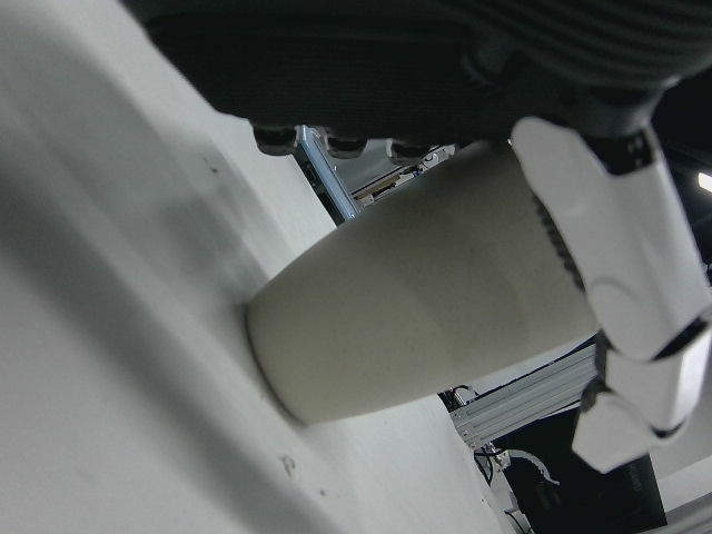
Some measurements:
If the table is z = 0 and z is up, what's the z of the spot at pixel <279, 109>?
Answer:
0.055 metres.
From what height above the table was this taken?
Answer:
0.064 metres.
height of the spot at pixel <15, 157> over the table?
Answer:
0.000 metres.
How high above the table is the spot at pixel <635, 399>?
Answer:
0.090 metres.
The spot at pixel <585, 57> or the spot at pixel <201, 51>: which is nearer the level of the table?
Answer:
The spot at pixel <201, 51>.
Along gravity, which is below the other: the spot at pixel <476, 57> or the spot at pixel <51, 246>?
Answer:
The spot at pixel <51, 246>.
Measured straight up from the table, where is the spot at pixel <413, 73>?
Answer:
0.077 metres.
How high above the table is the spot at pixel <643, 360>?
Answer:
0.092 metres.
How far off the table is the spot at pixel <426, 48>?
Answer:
0.080 metres.
